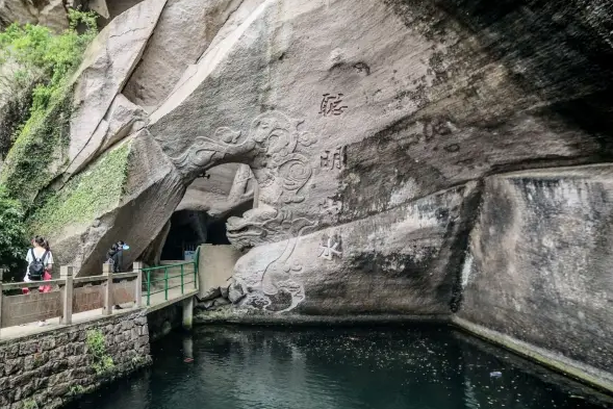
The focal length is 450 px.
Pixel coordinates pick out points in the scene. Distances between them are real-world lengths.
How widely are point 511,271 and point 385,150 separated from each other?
3607mm

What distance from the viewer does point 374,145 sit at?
10.5 m

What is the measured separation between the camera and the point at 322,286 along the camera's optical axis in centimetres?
1118

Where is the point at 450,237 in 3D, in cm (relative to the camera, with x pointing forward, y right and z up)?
(1134, 333, -80)

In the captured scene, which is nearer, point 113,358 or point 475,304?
point 113,358

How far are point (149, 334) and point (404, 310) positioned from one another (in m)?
6.37

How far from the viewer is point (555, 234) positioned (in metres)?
8.88

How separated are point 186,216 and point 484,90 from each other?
1190 cm

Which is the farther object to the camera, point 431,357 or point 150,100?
point 150,100

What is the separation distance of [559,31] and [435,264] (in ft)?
19.4

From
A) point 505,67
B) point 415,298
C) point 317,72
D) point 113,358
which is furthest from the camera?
point 415,298

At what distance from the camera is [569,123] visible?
8463mm

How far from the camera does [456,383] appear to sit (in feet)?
26.4

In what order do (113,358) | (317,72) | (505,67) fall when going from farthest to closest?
(317,72)
(505,67)
(113,358)

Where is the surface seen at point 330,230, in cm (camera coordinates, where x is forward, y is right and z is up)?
(1105, 53, -63)

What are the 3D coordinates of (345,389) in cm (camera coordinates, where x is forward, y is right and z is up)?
(745, 59, -301)

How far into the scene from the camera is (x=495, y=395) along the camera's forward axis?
754 centimetres

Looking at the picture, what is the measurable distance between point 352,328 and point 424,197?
3.69 metres

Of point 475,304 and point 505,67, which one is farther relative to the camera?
point 475,304

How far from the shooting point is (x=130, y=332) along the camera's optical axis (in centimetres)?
764

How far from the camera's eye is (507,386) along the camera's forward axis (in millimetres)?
7973

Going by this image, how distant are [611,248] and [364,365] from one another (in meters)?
4.42

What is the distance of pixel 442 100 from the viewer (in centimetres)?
970
